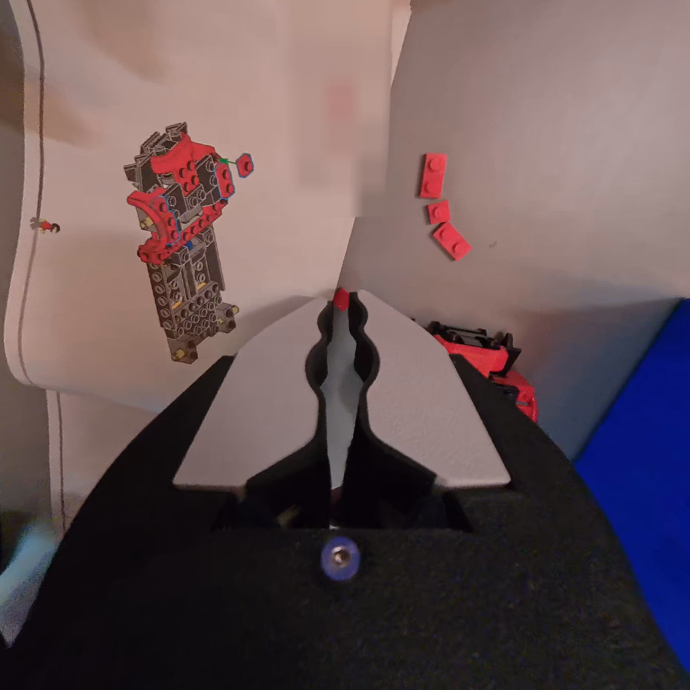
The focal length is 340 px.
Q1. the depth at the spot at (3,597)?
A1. 23.9 centimeters.

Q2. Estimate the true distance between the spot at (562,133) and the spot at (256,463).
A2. 15.5 centimeters.

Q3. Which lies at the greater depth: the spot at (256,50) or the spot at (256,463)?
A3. The spot at (256,50).

